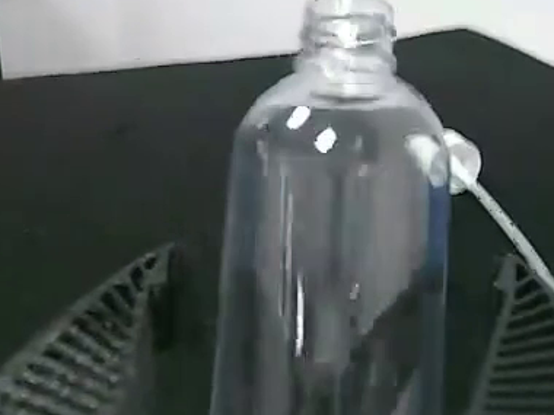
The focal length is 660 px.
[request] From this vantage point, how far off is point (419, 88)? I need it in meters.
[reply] 0.397 meters
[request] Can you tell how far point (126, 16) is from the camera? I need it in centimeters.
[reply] 134.9 centimeters
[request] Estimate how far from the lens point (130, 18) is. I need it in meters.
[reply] 1.322 meters
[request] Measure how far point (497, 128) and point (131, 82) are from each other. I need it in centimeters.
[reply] 20.2 centimeters
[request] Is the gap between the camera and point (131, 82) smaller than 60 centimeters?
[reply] yes
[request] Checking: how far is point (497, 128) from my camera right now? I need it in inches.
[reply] 13.7 inches
